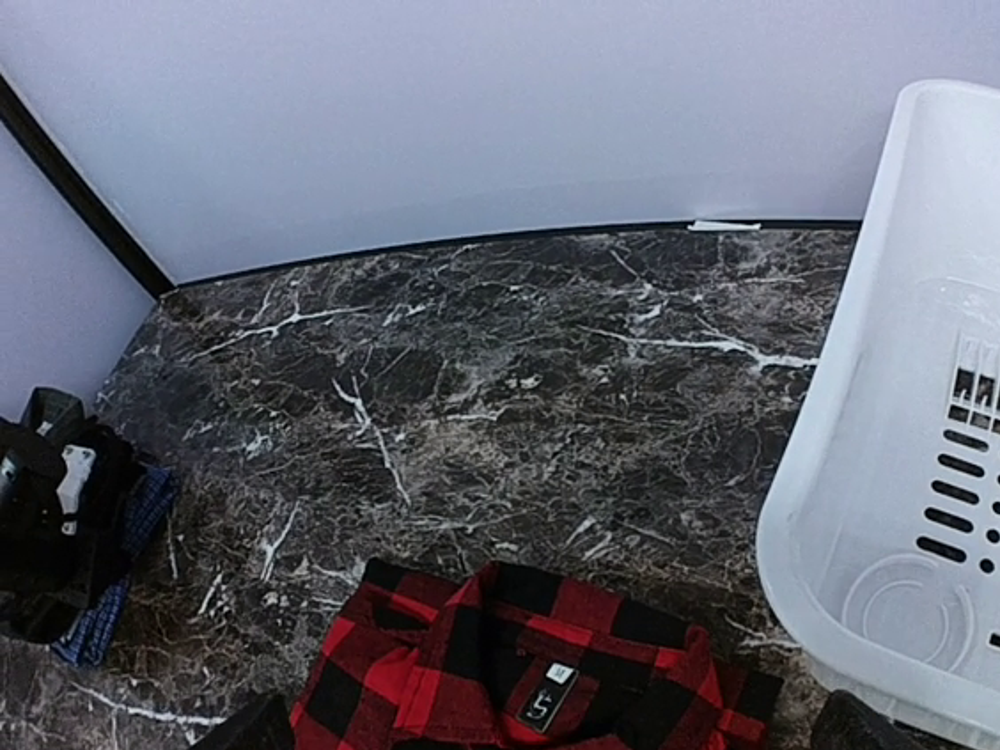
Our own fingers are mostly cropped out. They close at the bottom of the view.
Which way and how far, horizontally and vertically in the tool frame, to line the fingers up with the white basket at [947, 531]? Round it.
right 0.21 m, down 0.08 m
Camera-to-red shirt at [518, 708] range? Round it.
0.29 m
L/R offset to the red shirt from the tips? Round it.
left 0.02 m
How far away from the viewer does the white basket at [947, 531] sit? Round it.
0.28 m
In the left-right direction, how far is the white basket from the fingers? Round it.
right 0.21 m
